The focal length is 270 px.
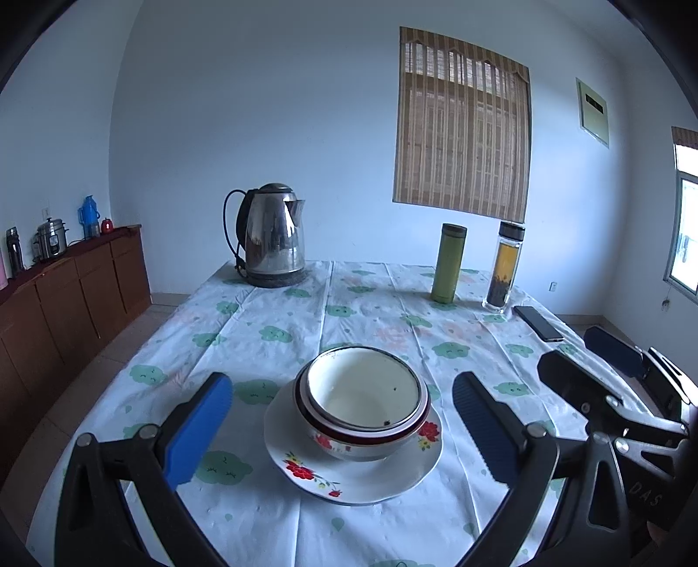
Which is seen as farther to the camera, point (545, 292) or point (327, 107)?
point (545, 292)

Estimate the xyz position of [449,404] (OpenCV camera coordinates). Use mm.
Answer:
(146, 142, 319)

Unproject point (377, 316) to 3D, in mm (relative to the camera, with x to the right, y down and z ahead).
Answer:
(73, 36, 535)

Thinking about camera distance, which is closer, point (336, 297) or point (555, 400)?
point (555, 400)

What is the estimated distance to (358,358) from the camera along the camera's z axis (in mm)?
277

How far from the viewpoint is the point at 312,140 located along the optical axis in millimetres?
1604

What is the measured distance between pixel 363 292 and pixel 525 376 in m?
0.407

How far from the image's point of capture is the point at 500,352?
42.9 centimetres

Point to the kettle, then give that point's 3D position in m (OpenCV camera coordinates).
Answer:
(273,237), at (-0.164, -0.148, 0.621)

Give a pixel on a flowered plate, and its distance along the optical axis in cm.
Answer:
[349, 475], 20.8 cm

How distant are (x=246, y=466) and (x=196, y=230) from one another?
6.888 ft

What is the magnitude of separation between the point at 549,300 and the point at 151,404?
2961 millimetres

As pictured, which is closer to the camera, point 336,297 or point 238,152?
point 336,297

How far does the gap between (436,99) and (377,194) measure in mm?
916

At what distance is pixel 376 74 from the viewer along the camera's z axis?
1.382m

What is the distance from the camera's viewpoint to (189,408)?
80 millimetres

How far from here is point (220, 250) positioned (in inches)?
76.93

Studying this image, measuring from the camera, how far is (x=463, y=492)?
0.198 m

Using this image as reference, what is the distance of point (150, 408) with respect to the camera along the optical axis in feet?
0.865
